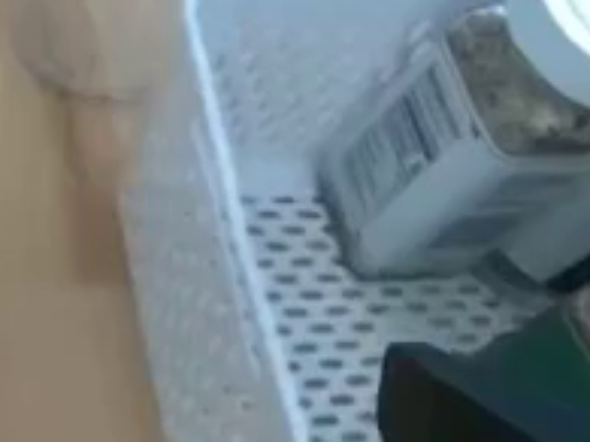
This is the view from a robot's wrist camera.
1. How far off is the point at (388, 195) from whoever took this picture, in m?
Its depth is about 0.297 m.
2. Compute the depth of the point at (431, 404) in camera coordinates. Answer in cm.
Around 10.0 cm.
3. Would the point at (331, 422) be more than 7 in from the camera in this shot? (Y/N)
Y
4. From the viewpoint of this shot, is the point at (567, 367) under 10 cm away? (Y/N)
N
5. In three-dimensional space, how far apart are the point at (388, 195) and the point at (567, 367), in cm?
It comes to 7.5 cm.
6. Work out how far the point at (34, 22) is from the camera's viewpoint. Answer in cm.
Approximately 31.4 cm.
